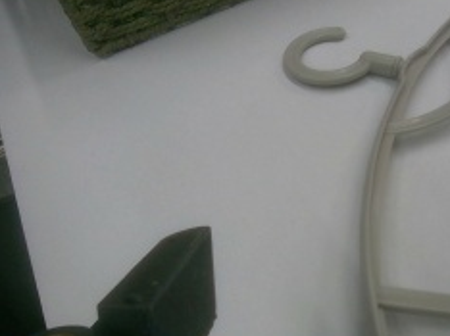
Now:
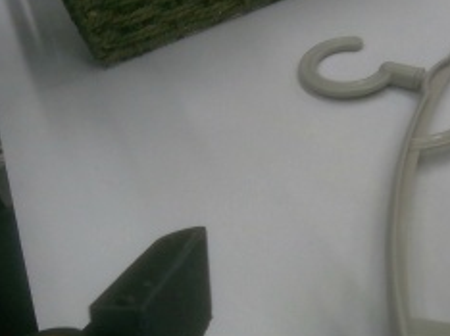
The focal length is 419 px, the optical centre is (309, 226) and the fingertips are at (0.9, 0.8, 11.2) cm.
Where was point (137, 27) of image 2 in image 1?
[128, 20]
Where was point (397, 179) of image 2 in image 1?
[372, 162]
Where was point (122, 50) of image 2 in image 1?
[114, 42]
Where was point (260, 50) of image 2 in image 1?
[247, 41]
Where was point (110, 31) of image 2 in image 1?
[102, 24]
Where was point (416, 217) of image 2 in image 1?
[390, 197]
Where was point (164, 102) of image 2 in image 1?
[155, 92]
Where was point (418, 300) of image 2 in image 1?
[388, 270]
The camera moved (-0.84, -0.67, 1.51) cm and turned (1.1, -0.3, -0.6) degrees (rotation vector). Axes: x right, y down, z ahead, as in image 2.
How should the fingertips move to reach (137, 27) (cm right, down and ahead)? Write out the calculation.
Same point in image 1: (128, 20)
Lens distortion: small
Corrected for the turn = (128, 20) rotated by (-1.1, 0.3, 0.6) degrees = (134, 28)
Shift in x = 134 - 137 = -3 px, too small to triangulate
Depth ~ 28.1 cm
Right of the camera ~ -11.7 cm
Down from the camera ~ -13.5 cm
From the fingertips = (right, down, depth) - fingertips = (-11.7, -13.5, 28.1) - (0.9, 0.8, 11.2) = (-12.6, -14.3, 16.9) cm
Between the fingers? no
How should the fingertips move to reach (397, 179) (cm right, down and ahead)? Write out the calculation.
Same point in image 1: (372, 162)
Lens distortion: small
Corrected for the turn = (372, 162) rotated by (-1.1, 0.3, 0.6) degrees = (375, 171)
Shift in x = 375 - 397 = -22 px
Pixels from centre = 375 - 309 = 66 px
Depth = (focal length * move right - pixels from centre * move ahead) / shift = (419 * (-0.84) - 66 * 1.51) / (-22) = (-351.96 - 99.66) / (-22) = -451.62 / (-22) = 20.5 cm
Right of the camera = (x - centre x) * depth / focal length = (397 - 309) * 20.5 / 419 = 4.3 cm
Down from the camera = (y - centre y) * depth / focal length = (179 - 226) * 20.5 / 419 = -2.3 cm
From the fingertips = (right, down, depth) - fingertips = (4.3, -2.3, 20.5) - (0.9, 0.8, 11.2) = (3.4, -3.1, 9.3) cm
Between the fingers? no
